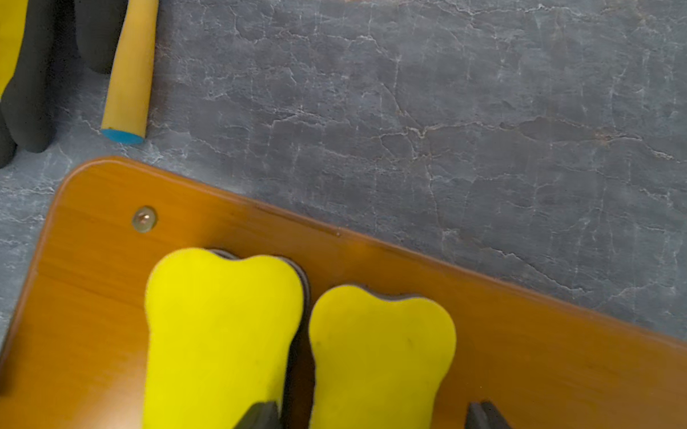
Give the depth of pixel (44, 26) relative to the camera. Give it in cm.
It's roughly 26.0 cm from the lens.

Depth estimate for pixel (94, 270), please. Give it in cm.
It's roughly 12.6 cm from the lens.

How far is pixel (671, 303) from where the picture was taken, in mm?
243 mm, roughly.

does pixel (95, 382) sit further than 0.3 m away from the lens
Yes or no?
No

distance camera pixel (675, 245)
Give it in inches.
It's 9.7 in away.

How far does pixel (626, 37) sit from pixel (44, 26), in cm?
About 39.4 cm apart.

